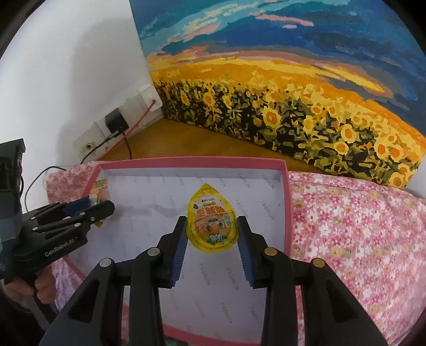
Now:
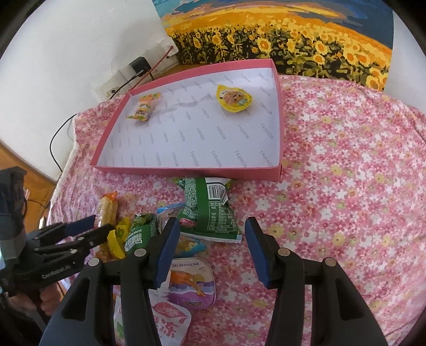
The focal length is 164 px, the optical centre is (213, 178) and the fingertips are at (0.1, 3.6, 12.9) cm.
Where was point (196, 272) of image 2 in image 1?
out of view
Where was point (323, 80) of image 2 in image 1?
[341, 181]
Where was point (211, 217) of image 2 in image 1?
out of view
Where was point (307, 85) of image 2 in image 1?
[323, 196]
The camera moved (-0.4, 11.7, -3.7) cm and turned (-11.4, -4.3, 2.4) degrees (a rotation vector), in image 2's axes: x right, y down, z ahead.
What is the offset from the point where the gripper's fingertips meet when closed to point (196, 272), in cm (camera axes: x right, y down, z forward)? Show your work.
Same point in image 1: out of view, so can't triangulate
Depth by eye ≈ 11.7 cm
Right of the camera ≈ -1.4 cm
Down from the camera ≈ 7.6 cm
Offset = (right, down, depth) - fingertips = (-1.4, 7.6, 11.7) - (0.1, 3.6, 12.9) = (-1.5, 4.0, -1.2) cm
Between the fingers? no
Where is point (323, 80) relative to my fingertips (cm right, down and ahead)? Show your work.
Same point in image 1: (341, 181)
Lens distortion: too large to triangulate
Depth by eye ≈ 17.3 cm
Right of the camera ≈ 16.5 cm
Down from the camera ≈ -14.8 cm
Offset = (right, down, depth) - fingertips = (16.5, -14.8, 17.3) - (0.1, 3.6, 12.9) = (16.4, -18.4, 4.4) cm
Between the fingers? no
